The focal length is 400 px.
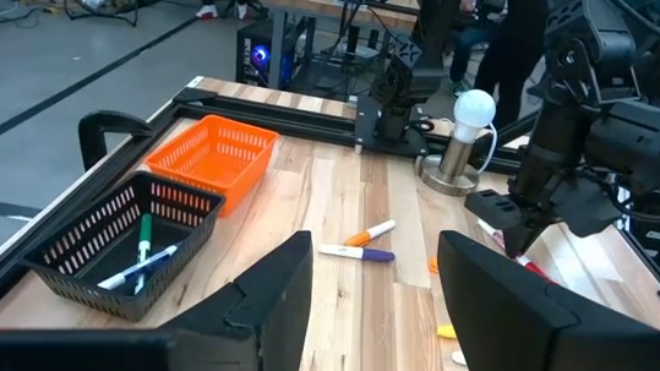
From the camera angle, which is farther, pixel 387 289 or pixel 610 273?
pixel 610 273

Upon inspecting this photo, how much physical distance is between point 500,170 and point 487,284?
65.9 centimetres

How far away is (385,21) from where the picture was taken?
1730 mm

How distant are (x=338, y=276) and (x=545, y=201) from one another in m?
0.24

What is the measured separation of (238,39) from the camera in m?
2.39

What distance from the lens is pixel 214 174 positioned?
564mm

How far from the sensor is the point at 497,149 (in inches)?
27.86

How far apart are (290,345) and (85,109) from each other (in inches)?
107.57

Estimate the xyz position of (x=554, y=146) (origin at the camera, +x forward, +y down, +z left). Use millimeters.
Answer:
(399, -40, -231)

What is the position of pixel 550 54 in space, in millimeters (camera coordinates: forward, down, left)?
(387, -131, -221)

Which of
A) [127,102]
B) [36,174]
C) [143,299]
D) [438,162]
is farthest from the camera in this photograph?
[127,102]

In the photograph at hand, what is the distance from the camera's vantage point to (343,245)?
1.553 ft

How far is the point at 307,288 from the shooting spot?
0.09 meters

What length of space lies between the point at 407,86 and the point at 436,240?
0.24 metres

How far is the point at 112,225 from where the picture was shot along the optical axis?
16.72 inches

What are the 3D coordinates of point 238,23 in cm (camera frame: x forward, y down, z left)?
(409.2, -166.6, 94.4)

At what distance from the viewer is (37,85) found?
252.8 cm

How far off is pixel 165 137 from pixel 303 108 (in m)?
0.27

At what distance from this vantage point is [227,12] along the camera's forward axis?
409.1cm

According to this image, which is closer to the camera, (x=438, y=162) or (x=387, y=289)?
(x=387, y=289)

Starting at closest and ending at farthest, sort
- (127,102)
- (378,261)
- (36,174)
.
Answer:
(378,261) < (36,174) < (127,102)

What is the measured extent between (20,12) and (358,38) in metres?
2.99

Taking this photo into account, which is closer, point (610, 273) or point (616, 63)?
point (616, 63)
